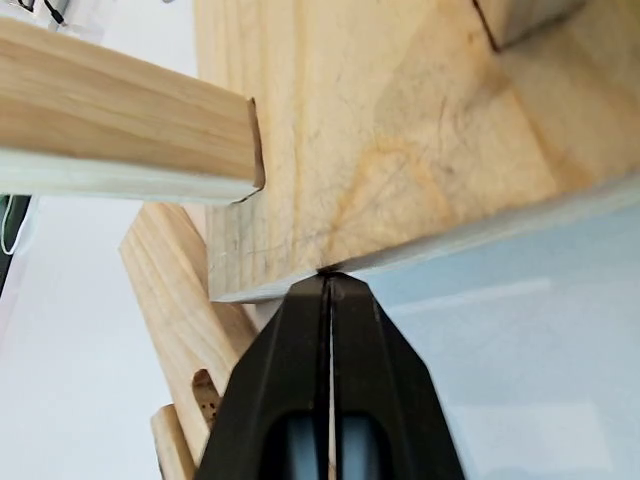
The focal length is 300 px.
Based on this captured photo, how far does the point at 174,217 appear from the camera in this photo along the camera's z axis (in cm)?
14.3

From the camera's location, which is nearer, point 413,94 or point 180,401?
point 413,94

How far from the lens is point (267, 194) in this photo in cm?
10.0

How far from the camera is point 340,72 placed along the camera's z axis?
3.22 inches

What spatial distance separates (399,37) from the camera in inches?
2.82

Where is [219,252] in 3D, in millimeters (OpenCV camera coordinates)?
(-42, -4, 118)

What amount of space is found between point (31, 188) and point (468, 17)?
0.109 m

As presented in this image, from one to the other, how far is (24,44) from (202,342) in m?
0.096

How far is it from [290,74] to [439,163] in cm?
6.0

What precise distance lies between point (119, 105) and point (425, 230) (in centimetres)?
8.4

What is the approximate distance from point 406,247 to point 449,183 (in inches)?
0.71

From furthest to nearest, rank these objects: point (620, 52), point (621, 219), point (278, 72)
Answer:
point (278, 72) → point (621, 219) → point (620, 52)

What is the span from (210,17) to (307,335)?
0.496 ft

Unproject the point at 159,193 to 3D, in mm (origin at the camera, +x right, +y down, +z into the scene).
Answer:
(-52, -21, 94)

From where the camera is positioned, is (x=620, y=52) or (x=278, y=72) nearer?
(x=620, y=52)

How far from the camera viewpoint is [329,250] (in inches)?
3.28

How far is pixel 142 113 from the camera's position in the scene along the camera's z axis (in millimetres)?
83

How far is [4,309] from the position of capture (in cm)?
39.4

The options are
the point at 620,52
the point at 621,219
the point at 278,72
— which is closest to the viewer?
the point at 620,52

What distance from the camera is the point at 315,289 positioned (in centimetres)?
8.1

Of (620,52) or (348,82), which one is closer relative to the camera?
(620,52)

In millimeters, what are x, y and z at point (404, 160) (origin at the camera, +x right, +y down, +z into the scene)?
(18, -23, 68)

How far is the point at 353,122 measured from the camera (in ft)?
0.256
